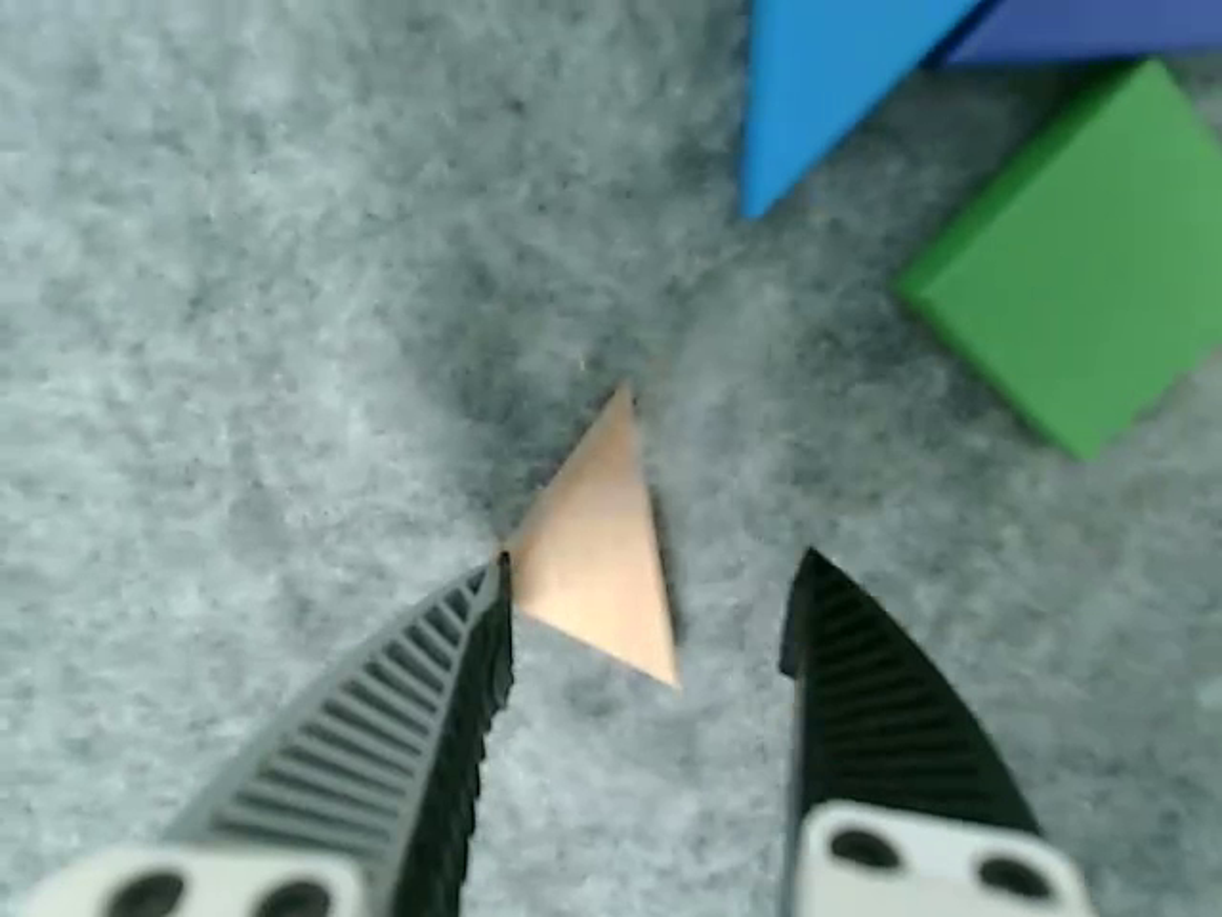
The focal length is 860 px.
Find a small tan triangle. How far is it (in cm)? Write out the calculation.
Position in the image: (596, 547)
Edge pixels: (510, 557), (655, 533)
Size in pixels = √((655 − 510)² + (557 − 533)²) = 147 px
Physical size ≈ 2.1 cm
Depth = focal length × physical size ÷ size in pixels = 860 × 2.1 ÷ 147 = 12.3 cm
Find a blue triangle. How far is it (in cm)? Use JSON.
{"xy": [841, 77], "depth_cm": 9.3}
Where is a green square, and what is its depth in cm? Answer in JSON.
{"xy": [1079, 260], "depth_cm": 10.2}
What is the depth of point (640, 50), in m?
0.100
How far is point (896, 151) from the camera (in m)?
0.105
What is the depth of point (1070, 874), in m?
0.069
